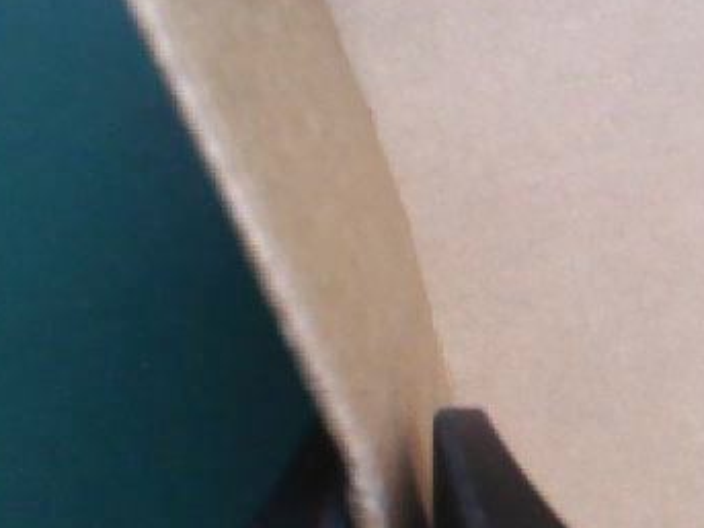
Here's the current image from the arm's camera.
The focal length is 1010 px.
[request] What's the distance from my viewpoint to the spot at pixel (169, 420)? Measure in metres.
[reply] About 0.20 m.
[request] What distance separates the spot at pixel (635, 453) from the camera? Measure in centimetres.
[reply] About 20 cm.
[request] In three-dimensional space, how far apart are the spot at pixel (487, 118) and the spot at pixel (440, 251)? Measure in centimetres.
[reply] About 3 cm.
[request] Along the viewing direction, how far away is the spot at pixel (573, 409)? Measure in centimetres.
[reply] About 20 cm.
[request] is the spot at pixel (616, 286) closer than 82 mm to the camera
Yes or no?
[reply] No.
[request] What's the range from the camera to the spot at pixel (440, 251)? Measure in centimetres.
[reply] About 19 cm.
